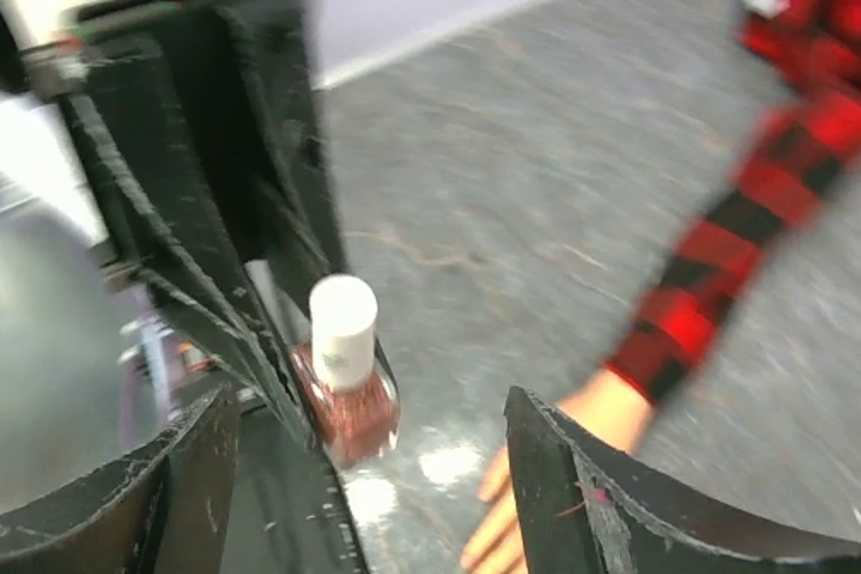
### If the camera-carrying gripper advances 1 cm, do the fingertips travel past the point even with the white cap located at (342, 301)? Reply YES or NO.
NO.

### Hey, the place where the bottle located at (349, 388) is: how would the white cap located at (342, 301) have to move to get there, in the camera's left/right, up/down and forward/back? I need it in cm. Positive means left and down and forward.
-0.1, 2.3, 1.8

